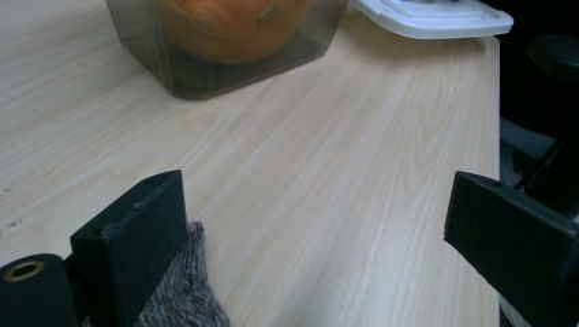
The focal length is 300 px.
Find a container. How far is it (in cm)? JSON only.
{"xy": [212, 45], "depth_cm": 22.1}
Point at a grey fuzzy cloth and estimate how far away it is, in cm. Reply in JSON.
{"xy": [183, 305], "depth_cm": 13.8}
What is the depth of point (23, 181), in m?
0.176
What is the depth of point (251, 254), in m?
0.173
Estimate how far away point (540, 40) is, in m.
0.374
